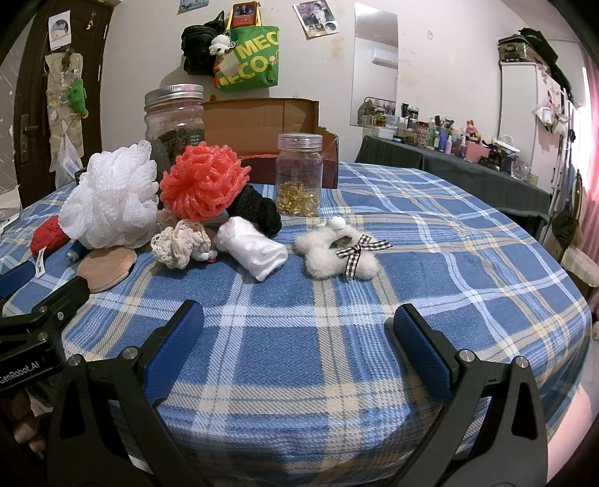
- the small jar at [298, 165] width across (cm): 4.2
- camera range to the small jar at [298, 165] (cm): 19.0
- viewer distance to the blue plaid cloth at [296, 386] (cm): 7.5
